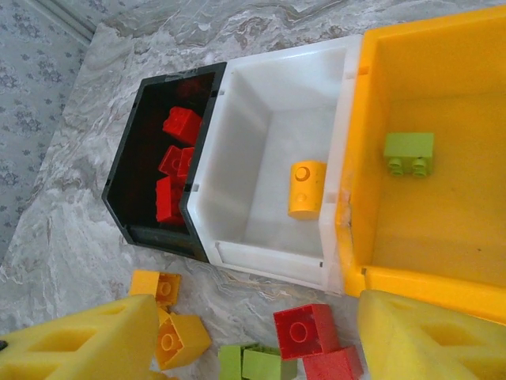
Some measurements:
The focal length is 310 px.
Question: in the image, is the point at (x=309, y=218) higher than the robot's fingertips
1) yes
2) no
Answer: 1) yes

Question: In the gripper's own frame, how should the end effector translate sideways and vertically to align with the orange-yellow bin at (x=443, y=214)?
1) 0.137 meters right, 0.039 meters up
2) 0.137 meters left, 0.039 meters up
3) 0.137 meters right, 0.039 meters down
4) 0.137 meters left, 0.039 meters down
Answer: 3) 0.137 meters right, 0.039 meters down

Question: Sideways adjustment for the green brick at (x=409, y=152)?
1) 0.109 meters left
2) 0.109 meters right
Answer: 2) 0.109 meters right

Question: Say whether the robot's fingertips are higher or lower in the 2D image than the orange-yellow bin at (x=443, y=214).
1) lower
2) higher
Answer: 1) lower

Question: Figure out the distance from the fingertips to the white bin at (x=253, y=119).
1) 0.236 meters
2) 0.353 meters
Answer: 1) 0.236 meters

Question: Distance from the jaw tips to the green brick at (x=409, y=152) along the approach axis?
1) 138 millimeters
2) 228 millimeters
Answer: 1) 138 millimeters

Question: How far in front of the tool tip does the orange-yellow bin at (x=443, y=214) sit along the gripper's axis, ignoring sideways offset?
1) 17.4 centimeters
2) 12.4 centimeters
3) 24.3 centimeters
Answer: 2) 12.4 centimeters

